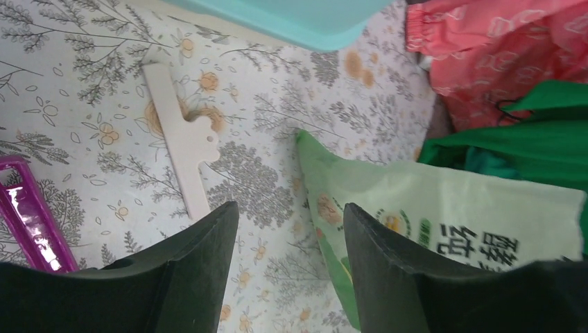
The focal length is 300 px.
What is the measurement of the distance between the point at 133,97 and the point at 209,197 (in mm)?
117

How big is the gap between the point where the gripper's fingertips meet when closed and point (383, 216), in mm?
137

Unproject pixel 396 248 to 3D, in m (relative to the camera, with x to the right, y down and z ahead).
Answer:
(0.030, 0.023, 0.087)

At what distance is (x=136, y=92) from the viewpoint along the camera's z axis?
256 mm

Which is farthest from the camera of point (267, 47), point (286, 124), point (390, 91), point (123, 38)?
point (390, 91)

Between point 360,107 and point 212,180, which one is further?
point 360,107

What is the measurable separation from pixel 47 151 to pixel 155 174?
7.9 cm

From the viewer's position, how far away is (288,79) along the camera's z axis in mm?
365

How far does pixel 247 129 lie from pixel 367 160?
234mm

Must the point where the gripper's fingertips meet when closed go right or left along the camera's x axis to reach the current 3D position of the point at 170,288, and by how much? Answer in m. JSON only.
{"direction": "left", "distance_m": 0.026}

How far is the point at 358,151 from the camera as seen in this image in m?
0.473

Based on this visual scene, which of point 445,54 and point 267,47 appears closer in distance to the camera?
point 267,47

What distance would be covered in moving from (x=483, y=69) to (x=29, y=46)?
0.657m

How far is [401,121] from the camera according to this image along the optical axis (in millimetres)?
551

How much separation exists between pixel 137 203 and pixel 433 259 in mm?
256

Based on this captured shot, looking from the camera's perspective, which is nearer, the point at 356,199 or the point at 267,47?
the point at 356,199

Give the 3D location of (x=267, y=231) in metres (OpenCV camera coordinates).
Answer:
(-0.034, 0.075, 0.364)

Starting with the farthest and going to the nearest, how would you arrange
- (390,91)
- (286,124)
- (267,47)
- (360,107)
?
1. (390,91)
2. (360,107)
3. (286,124)
4. (267,47)

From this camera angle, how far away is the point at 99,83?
0.777ft

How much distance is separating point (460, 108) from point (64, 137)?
2.290ft

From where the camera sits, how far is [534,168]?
0.535m

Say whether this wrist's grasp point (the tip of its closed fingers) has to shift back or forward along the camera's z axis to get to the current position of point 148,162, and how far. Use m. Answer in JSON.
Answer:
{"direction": "forward", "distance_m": 0.117}

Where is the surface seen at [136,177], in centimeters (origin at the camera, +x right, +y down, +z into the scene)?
(-14.1, 0.7, 26.1)

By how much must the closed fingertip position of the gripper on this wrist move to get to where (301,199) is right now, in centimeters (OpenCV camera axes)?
(1.0, 2.1, 24.8)

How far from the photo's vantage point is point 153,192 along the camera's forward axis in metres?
0.272

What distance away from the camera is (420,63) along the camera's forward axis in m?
0.567

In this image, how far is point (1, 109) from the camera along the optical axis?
202mm
